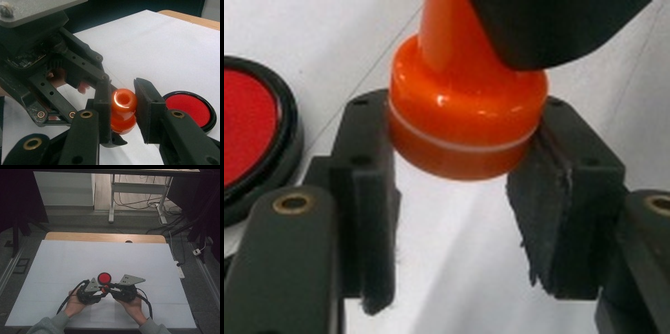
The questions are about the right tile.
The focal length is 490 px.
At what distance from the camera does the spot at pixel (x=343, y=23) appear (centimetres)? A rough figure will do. It's about 21 cm away.
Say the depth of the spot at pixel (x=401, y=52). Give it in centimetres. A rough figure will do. I'd say 8 cm.
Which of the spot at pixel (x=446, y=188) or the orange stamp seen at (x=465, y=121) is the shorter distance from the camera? The orange stamp seen at (x=465, y=121) is the nearer one.
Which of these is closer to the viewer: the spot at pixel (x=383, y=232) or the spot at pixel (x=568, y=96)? The closer one is the spot at pixel (x=383, y=232).
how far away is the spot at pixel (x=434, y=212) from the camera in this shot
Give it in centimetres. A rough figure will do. I'd estimate 16 cm.
